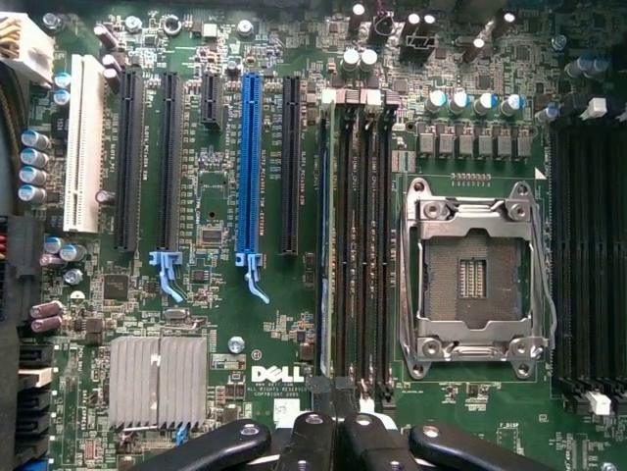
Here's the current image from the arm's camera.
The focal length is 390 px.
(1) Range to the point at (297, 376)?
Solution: About 0.197 m.
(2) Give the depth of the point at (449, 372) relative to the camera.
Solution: It's about 0.200 m away.
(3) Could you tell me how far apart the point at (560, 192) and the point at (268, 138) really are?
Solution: Around 0.158 m, point to point.
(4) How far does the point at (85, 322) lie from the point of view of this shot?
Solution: 0.193 m.
